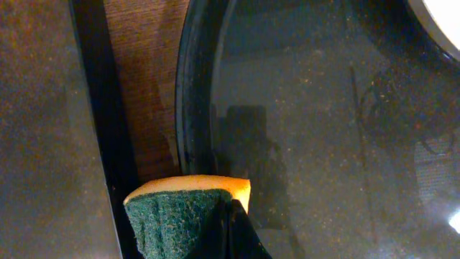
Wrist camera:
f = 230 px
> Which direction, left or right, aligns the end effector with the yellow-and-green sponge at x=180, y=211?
Left.
